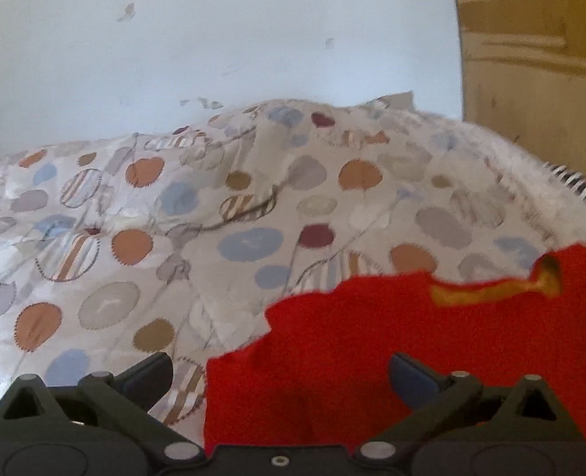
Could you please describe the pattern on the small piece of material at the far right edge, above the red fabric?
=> Black and white stripes
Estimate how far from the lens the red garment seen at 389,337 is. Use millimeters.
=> ~214mm
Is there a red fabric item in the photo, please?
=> Yes, a red fabric item lies in the lower right part of the photo.
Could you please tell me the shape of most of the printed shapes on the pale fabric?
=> Round or oval
